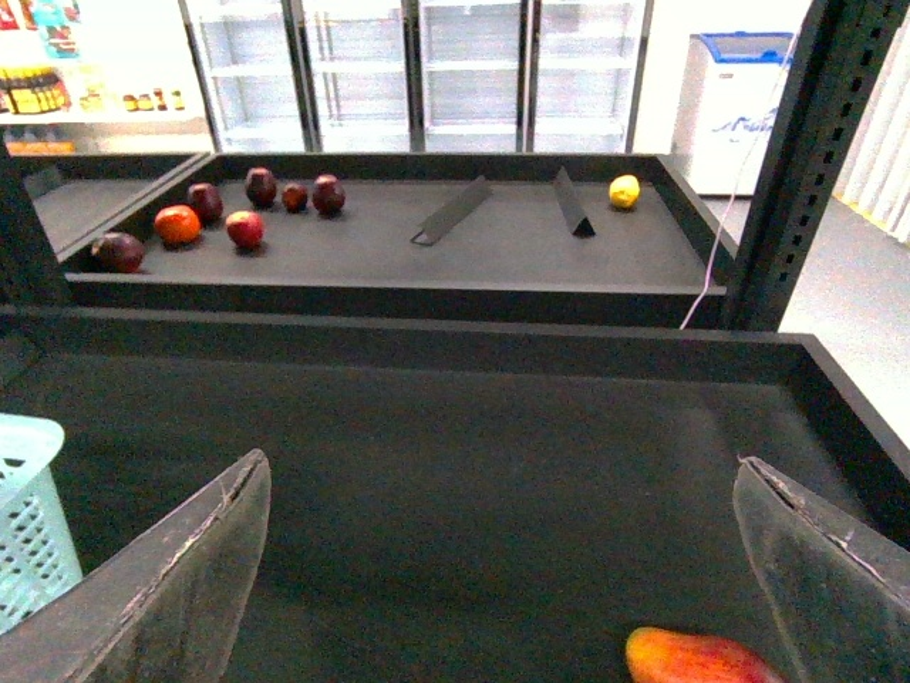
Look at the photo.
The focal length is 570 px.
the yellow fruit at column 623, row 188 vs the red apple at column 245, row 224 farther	The yellow fruit
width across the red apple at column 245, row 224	72 mm
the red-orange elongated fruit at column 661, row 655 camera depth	453 mm
